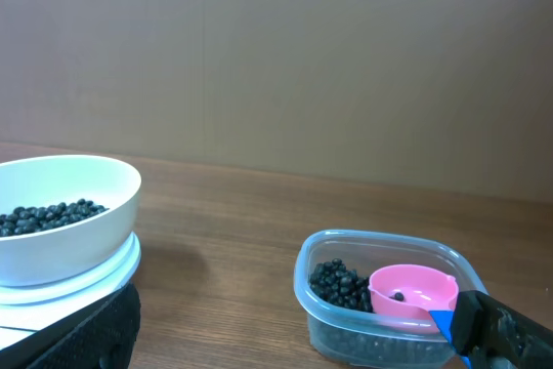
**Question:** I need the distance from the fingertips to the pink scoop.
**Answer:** roughly 258 mm

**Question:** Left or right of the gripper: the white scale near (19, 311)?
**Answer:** left

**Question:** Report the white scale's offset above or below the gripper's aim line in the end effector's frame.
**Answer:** 140 mm down

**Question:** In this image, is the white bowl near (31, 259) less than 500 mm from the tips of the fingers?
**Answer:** yes

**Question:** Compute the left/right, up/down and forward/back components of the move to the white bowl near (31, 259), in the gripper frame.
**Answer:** 209 mm left; 87 mm down; 132 mm forward

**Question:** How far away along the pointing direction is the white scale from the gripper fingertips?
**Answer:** roughly 133 mm

